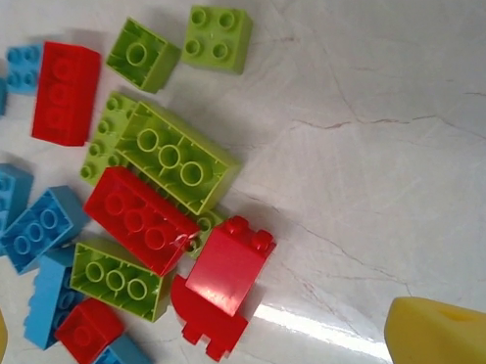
If the red brick at (140, 220) were pushed directly away from the centre of the photo, which way would it move in the image, left or right?
Left.
Sweeping your eyes across from the right edge, would the red brick at (140, 220) be seen after or before the midpoint?
After.
